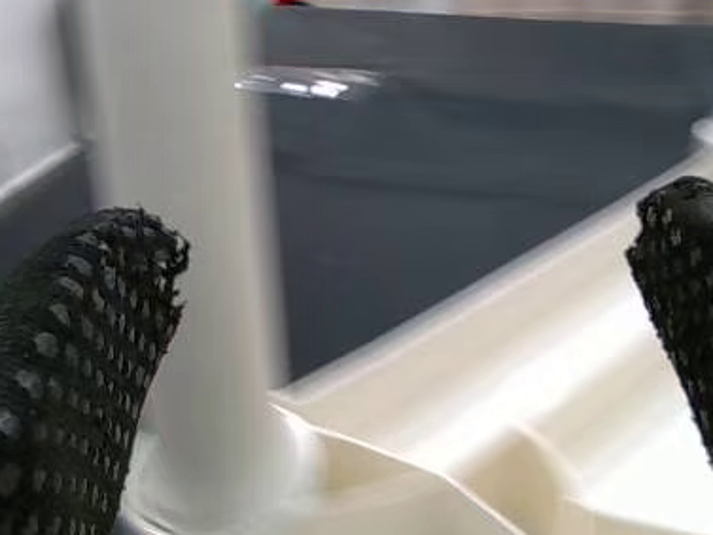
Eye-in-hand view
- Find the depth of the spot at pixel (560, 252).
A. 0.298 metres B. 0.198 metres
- A
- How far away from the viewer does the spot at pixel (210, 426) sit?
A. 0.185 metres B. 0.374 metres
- A
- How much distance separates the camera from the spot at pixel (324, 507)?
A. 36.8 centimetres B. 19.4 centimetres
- B
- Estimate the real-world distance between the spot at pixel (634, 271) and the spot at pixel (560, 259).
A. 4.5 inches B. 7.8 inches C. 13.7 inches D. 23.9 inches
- B
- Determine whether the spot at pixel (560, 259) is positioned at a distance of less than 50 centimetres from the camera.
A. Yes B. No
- A
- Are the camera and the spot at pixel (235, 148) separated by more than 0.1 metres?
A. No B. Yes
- B
